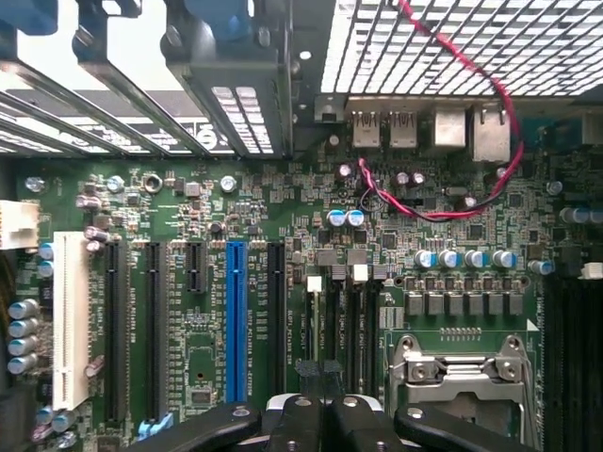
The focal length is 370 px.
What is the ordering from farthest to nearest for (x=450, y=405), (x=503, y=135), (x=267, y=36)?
1. (x=450, y=405)
2. (x=503, y=135)
3. (x=267, y=36)

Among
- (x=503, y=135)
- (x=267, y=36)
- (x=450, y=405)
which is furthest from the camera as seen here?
(x=450, y=405)

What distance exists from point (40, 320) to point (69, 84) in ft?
0.472

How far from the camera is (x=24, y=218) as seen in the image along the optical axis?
18.0 centimetres

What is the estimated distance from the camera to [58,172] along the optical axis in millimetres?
191

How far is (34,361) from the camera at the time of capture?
0.616 feet

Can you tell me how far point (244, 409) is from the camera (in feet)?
0.326

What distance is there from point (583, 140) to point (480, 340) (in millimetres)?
109

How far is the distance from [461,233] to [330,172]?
0.075 meters

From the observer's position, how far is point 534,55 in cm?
12.1

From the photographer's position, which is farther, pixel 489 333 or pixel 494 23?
pixel 489 333

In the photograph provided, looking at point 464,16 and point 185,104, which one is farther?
point 185,104

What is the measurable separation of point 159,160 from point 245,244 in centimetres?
6.3

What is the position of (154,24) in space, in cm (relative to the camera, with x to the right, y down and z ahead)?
(-3.4, -4.7, 8.4)

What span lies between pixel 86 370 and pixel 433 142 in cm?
19.8

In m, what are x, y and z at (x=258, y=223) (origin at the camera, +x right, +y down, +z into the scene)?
(-0.022, -0.003, 0.193)

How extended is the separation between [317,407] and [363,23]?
0.357 feet

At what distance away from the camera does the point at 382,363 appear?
19.3 cm

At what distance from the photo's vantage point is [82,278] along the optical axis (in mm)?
186

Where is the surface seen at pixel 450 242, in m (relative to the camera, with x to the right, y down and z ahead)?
(0.078, 0.006, 0.193)

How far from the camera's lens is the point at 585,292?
19.1 cm

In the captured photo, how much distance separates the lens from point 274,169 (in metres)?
0.193

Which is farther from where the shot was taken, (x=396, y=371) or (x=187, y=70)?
(x=396, y=371)
